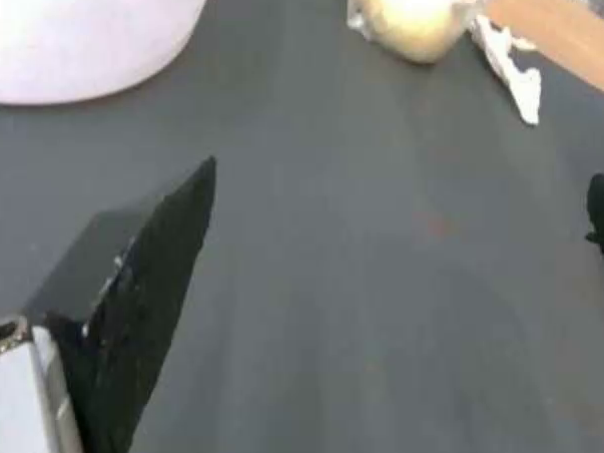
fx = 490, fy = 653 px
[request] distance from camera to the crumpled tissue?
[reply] The crumpled tissue has a depth from the camera of 39.4 cm.
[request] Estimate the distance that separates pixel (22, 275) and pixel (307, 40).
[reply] A straight line from pixel (22, 275) to pixel (307, 40) would be 19.9 cm long.
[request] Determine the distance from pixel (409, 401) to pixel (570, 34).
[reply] A straight line from pixel (409, 401) to pixel (570, 34) would be 58.3 cm long.
